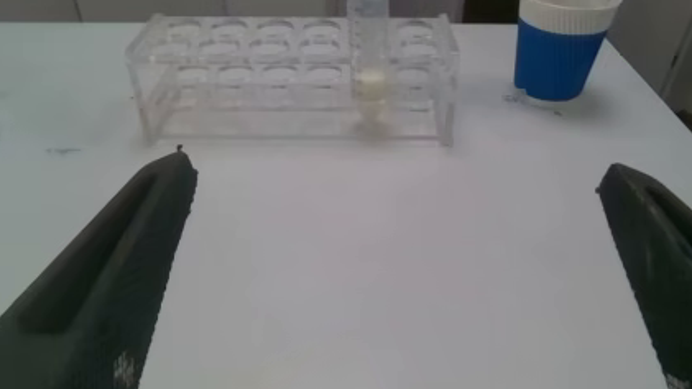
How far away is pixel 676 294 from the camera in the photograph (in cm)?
9.2

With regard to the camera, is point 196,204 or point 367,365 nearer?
point 367,365

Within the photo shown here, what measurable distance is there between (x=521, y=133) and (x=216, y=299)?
26.9 centimetres

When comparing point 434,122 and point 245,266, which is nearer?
point 245,266

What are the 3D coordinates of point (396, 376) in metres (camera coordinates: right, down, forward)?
(0.025, 0.089, 0.260)

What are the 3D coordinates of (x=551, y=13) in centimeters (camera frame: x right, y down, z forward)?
(15.5, -13.6, 40.0)

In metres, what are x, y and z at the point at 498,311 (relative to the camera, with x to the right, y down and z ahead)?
(0.084, 0.064, 0.289)

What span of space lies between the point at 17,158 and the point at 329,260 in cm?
26.2

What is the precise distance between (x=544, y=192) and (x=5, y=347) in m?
0.347

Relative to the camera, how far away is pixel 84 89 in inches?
19.25

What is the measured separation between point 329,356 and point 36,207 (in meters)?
0.232

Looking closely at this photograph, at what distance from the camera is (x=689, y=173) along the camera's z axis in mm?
383

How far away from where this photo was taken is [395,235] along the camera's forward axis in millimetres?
336

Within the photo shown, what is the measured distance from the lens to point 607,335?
27.6 cm

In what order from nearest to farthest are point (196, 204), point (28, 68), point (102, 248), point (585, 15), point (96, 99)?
point (102, 248) < point (196, 204) < point (585, 15) < point (96, 99) < point (28, 68)

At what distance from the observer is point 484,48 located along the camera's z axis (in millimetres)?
550

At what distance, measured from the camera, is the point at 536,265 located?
0.315 meters

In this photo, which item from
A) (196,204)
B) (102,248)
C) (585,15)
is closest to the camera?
(102,248)

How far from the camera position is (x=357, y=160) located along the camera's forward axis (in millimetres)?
397

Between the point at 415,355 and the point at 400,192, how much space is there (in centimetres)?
12.9

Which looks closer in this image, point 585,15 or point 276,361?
point 276,361

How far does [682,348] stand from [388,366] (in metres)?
0.188

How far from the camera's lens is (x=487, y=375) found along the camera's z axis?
10.20 inches
